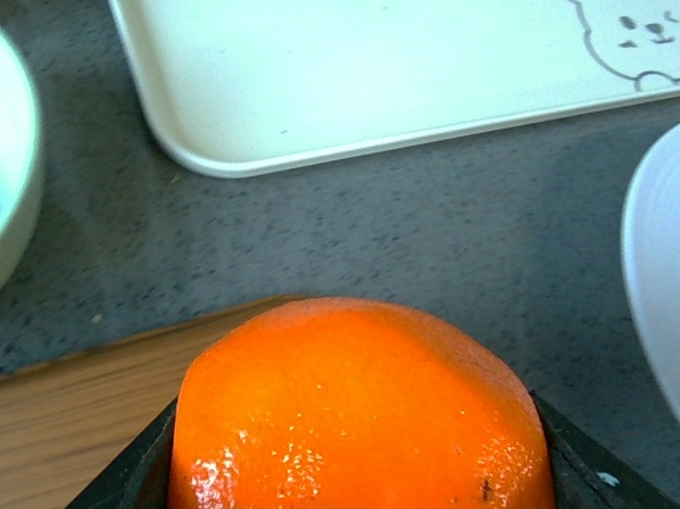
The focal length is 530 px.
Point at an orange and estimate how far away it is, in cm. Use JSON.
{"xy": [361, 461], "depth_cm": 7.4}
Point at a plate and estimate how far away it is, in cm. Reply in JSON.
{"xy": [676, 203], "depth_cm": 21.5}
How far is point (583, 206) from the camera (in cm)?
24.5
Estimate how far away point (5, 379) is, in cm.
15.8
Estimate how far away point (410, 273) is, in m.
0.211
